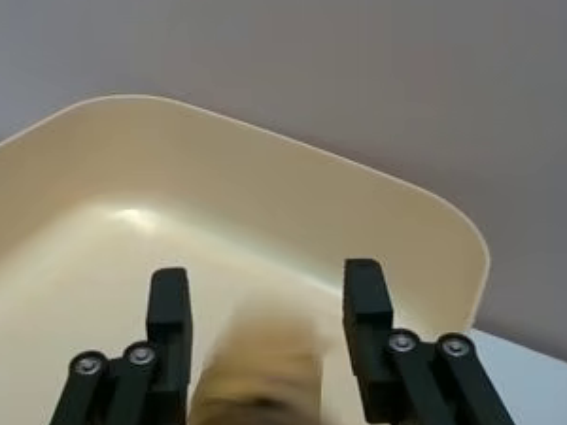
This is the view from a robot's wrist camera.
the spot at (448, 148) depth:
0.406 metres
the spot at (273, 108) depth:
0.431 metres
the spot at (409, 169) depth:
0.421 metres
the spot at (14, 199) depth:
0.405 metres
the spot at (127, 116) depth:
0.440 metres
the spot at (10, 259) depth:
0.415 metres
